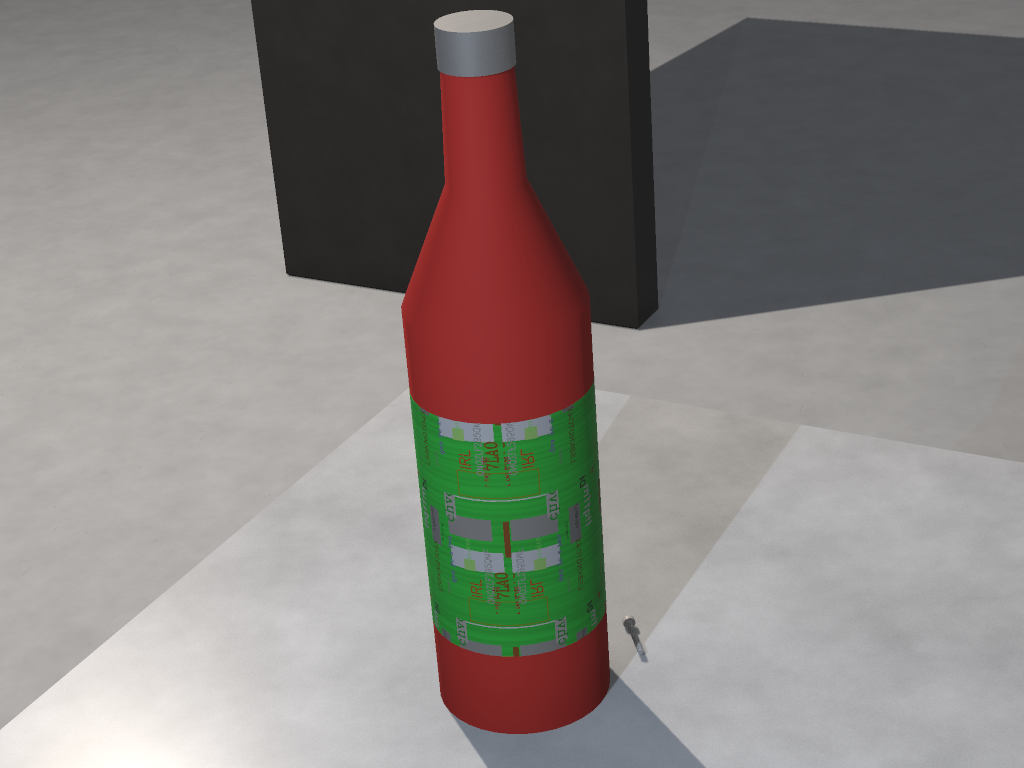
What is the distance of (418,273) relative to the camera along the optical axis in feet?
2.478

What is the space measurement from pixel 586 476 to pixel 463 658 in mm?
98

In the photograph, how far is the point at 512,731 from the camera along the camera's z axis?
32.22 inches

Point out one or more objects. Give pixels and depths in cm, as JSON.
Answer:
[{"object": "bolt", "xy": [630, 625], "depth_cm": 88.0}]

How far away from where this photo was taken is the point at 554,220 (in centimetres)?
258.4

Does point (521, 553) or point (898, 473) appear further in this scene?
point (898, 473)

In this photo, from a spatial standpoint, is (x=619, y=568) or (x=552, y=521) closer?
(x=552, y=521)

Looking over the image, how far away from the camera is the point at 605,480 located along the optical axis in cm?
101.1

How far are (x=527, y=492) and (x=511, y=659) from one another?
0.263 ft

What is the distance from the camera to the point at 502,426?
75.2cm

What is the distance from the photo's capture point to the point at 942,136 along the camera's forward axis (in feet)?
10.499

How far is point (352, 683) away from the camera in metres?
0.861

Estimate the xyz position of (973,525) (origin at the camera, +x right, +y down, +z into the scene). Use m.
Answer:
(0.228, 0.070, 0.946)

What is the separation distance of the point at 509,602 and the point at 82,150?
2.803m

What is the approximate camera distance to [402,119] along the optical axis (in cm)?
263.0

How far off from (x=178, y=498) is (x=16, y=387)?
42.7cm

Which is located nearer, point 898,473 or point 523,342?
point 523,342

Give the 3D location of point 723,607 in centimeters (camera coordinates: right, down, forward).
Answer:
(9.9, 10.4, 89.5)
